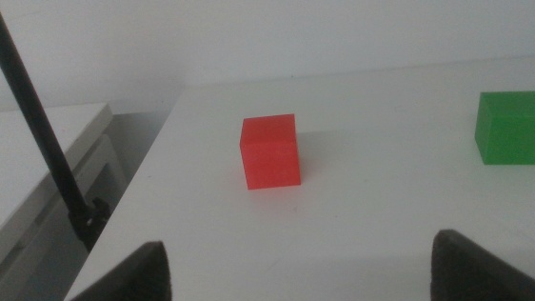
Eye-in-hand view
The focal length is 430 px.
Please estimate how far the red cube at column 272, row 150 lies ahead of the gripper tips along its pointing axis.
27.2 centimetres
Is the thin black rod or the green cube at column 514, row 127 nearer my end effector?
the green cube
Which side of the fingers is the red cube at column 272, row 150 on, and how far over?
1.9 centimetres to the left
